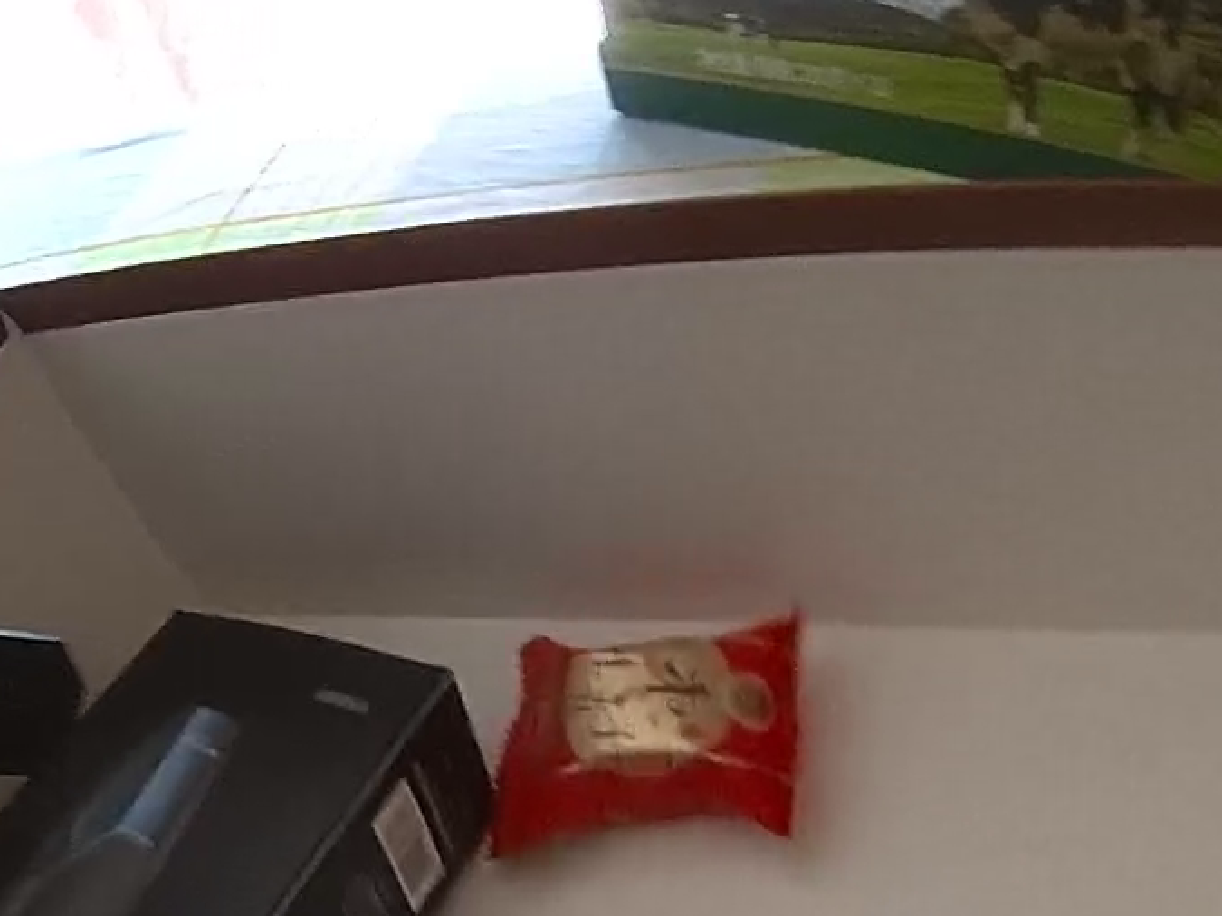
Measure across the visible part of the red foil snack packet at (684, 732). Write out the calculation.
True span ≈ 6.3 cm
Edges: (504, 745), (796, 724)
Apparent span = √((796 - 504)² + (745 - 724)²) = 293 px
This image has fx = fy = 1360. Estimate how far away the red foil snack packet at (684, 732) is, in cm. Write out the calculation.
Depth = focal length × true span / apparent span = 1360 × 6.3 / 293 = 29.2 cm
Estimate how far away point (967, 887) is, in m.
0.263
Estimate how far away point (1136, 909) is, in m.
0.252
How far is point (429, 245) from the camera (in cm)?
24.2
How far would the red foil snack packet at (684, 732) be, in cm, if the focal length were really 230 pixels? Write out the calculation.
Depth = focal length × true span / apparent span = 230 × 6.3 / 293 = 4.9 cm
